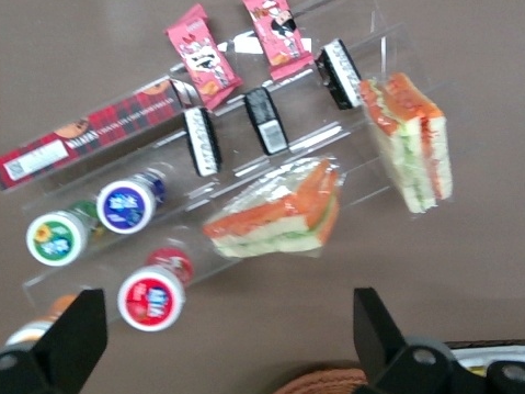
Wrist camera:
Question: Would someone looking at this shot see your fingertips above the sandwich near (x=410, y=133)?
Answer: No.

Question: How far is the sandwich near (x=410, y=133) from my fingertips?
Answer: 243 mm.

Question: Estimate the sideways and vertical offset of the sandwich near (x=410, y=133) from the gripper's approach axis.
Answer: 132 mm to the right, then 40 mm up.

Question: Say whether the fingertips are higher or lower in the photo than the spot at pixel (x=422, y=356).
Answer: Higher.

